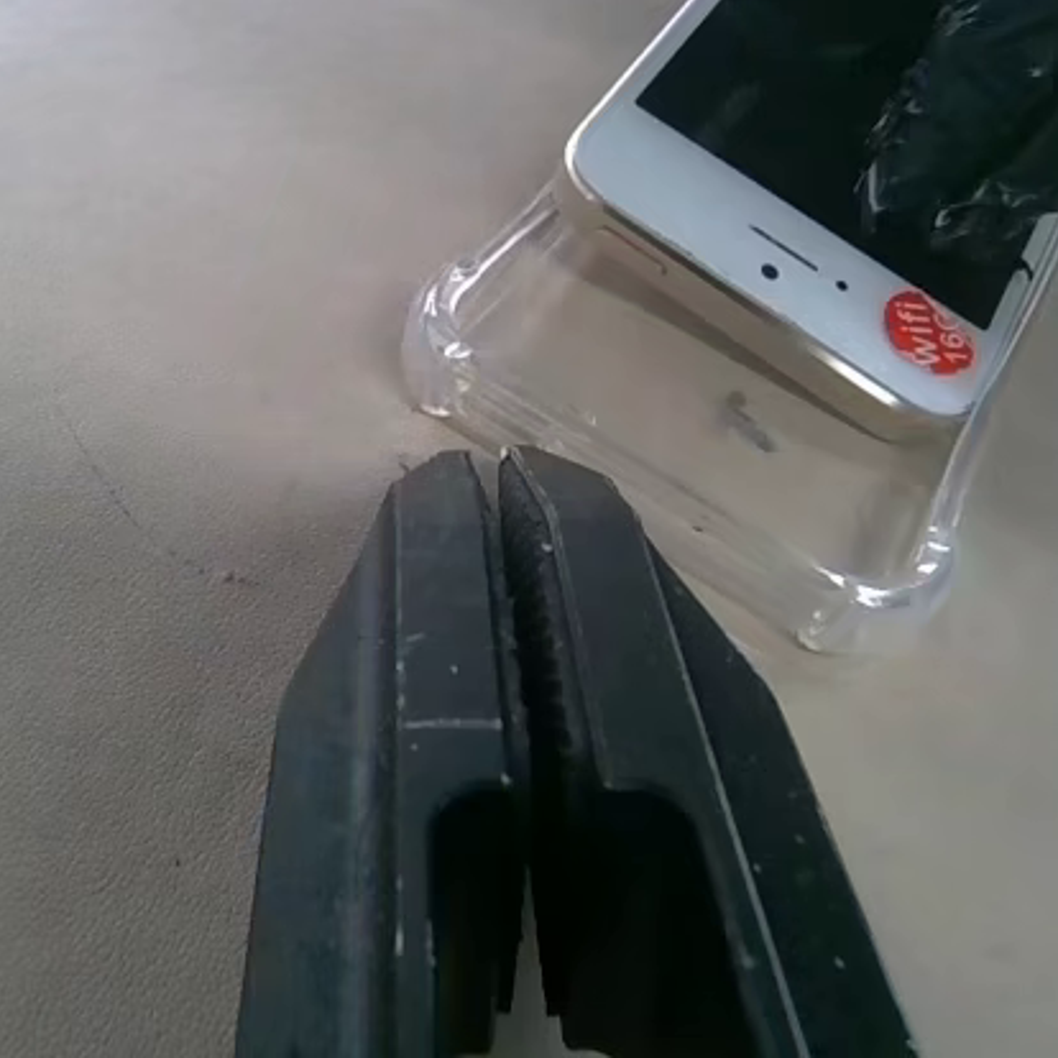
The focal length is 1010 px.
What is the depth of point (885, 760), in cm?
10.0
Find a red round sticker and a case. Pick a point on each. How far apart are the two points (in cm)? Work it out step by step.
Red round sticker: at (923, 330), depth: about 11.2 cm
Case: at (816, 522), depth: about 11.1 cm
Difference across the image: about 2.5 cm
Depth difference = 11.2 - 11.1 = 0.1 cm
Distance = sqrt(difference across the image^2 + depth difference^2) = sqrt(2.5^2 + 0.1^2) = 2.5 cm
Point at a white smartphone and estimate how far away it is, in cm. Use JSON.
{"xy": [714, 169], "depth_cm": 11.9}
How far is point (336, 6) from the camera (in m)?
0.14
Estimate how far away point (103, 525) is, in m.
0.10
